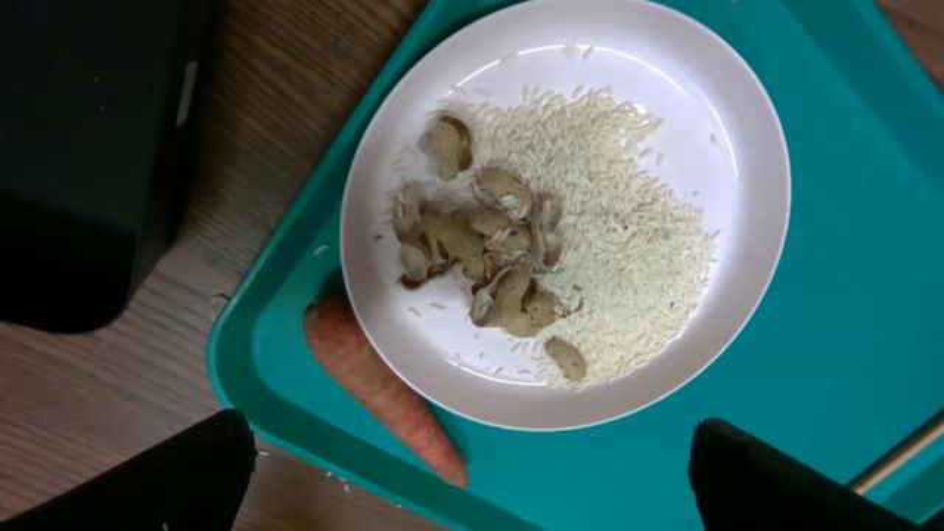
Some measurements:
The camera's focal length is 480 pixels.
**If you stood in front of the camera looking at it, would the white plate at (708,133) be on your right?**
no

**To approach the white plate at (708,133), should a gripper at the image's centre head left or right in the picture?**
right

